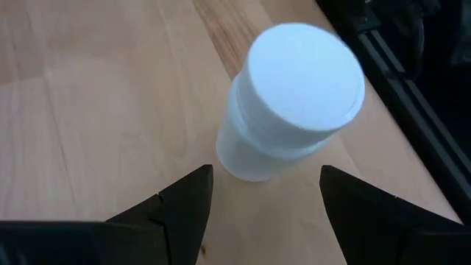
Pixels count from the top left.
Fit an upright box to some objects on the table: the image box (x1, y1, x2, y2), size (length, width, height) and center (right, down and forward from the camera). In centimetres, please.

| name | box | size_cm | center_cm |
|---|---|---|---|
| white pill bottle | [216, 23, 365, 182] | [3.3, 3.2, 7.1] | [1.3, -0.3, 9.5] |

